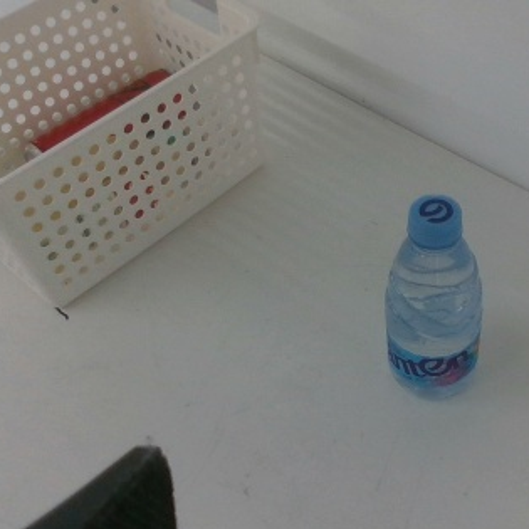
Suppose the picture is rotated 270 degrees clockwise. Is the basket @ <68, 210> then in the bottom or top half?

bottom

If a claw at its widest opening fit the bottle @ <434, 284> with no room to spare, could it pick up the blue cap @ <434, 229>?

yes

